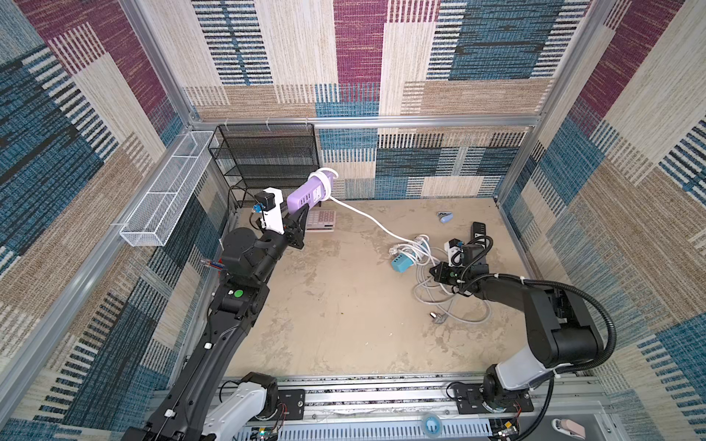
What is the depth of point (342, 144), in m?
1.056
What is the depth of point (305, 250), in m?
1.076
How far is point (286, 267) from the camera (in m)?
1.032
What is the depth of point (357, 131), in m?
1.013
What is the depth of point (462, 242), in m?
0.882
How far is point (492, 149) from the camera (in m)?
1.080
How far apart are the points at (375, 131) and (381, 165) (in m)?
0.156
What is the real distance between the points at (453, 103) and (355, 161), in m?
0.404
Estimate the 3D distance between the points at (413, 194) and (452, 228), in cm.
23.1
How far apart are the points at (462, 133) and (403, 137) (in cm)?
21.7
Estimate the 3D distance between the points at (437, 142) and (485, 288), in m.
0.604
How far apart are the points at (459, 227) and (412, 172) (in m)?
0.298
